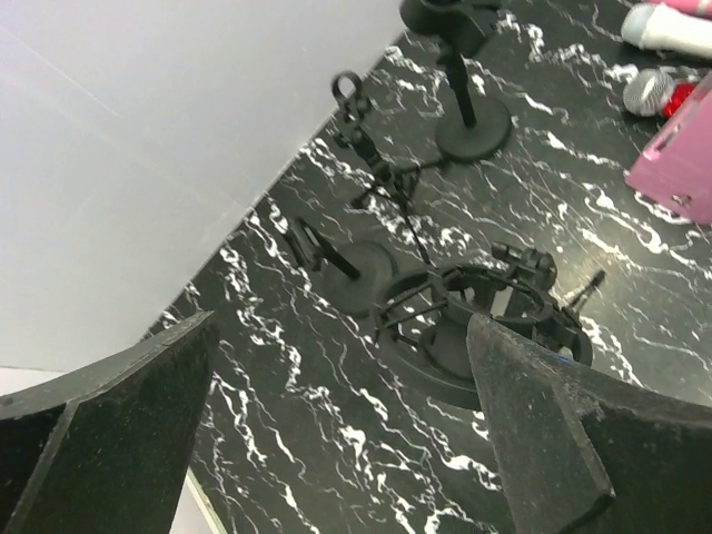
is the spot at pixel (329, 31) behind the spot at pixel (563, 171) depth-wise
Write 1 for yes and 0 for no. 1
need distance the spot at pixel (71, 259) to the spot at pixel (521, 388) approximately 68.7 centimeters
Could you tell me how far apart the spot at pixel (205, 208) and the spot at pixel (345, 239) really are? approximately 24.4 centimeters
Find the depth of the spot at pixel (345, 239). approximately 68.3 centimeters
